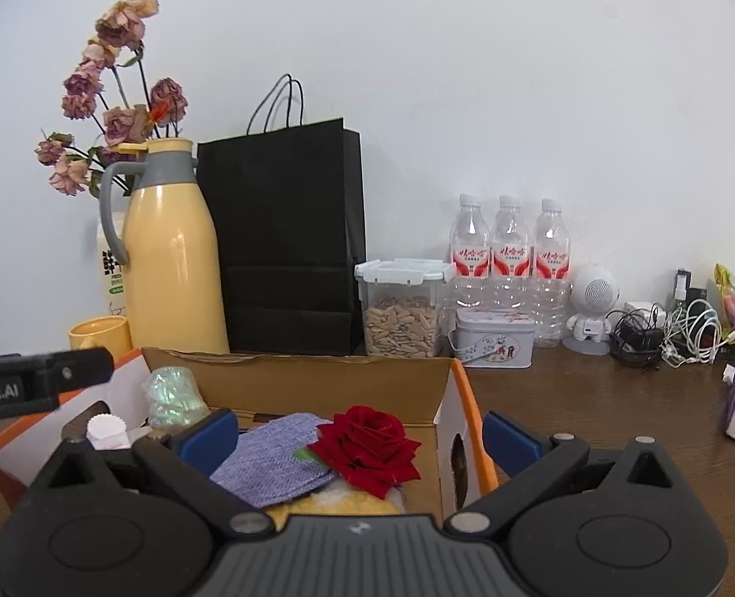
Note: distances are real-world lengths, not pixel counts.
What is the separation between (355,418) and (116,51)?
2.145 ft

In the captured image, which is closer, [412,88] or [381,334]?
[381,334]

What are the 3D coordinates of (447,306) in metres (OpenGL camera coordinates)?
(0.107, -0.010, -0.502)

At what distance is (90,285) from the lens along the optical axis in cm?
75.2

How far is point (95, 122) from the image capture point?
655 mm

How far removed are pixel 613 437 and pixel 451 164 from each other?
445 millimetres

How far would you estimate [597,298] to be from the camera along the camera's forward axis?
1.612ft

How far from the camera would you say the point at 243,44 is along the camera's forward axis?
56.3cm

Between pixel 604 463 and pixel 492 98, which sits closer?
pixel 604 463

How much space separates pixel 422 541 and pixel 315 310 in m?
0.483

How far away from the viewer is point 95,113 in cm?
64.3

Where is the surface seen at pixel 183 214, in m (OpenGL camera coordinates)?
(-0.226, 0.107, -0.418)

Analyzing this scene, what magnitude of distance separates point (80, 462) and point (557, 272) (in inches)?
22.33

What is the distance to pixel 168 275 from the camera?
0.413 metres

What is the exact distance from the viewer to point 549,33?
0.465m

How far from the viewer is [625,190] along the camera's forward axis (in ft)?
1.647

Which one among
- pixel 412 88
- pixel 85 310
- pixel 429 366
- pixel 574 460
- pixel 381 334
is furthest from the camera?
pixel 85 310

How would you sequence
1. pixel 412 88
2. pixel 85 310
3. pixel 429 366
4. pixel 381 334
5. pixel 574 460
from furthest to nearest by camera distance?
pixel 85 310, pixel 412 88, pixel 381 334, pixel 429 366, pixel 574 460

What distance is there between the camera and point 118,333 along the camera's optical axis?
0.421 metres

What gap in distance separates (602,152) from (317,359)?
0.550 m

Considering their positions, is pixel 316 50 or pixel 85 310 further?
pixel 85 310

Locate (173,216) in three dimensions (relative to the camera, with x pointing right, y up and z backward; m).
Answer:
(-0.236, 0.104, -0.410)

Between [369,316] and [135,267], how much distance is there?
311mm
